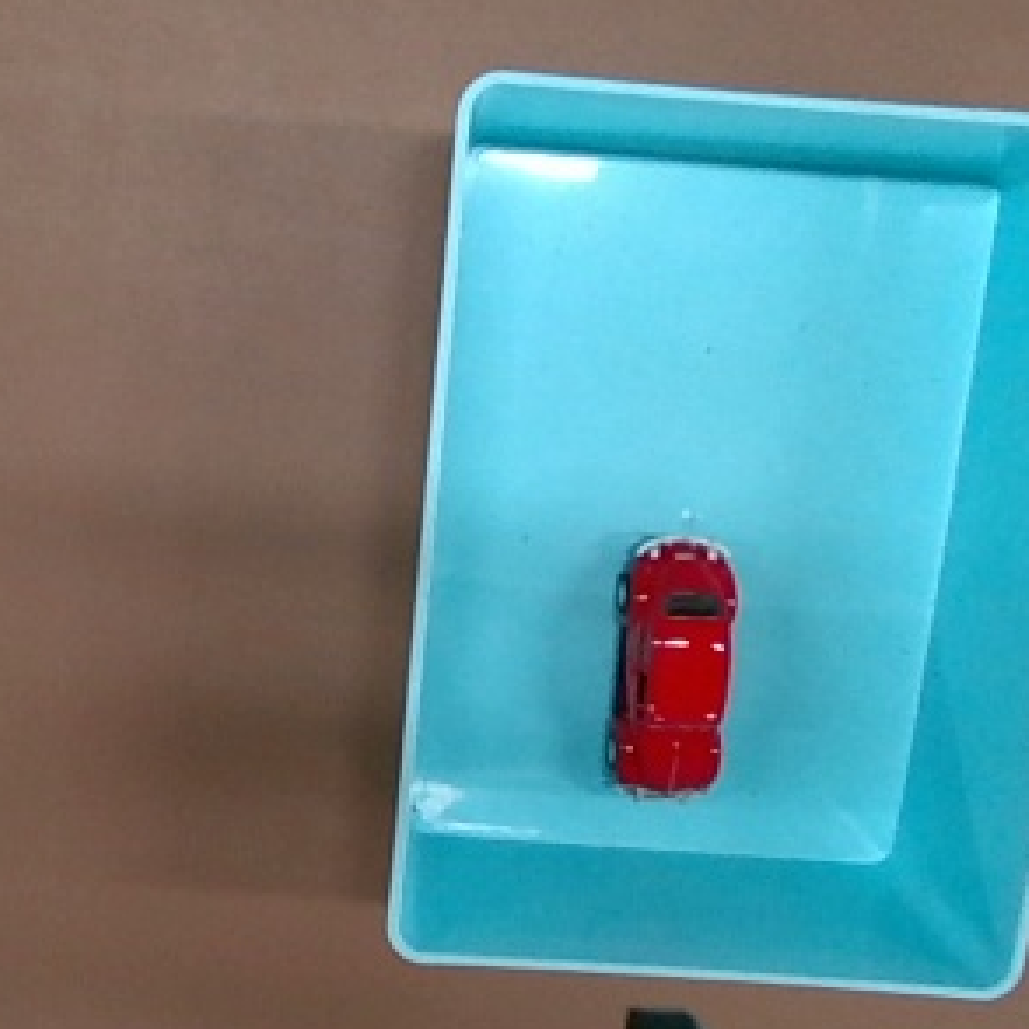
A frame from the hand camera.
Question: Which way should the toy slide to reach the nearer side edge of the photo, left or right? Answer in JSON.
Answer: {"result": "right"}

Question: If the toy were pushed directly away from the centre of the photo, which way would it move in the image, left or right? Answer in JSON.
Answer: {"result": "right"}

